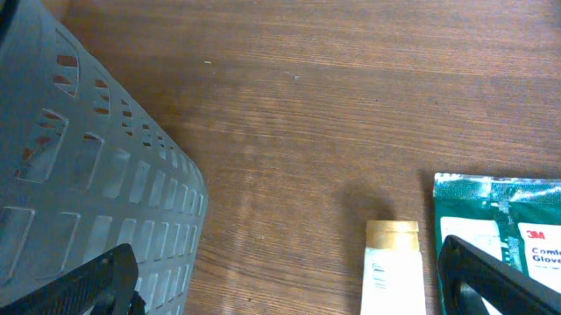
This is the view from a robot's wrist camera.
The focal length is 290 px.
Q1. how far ahead of the gripper tips is the thin green packet along its axis
A1. 6.2 in.

Q2. How much lateral travel brings the tool tip in line with the thin green packet?
A2. 8.5 in to the right.

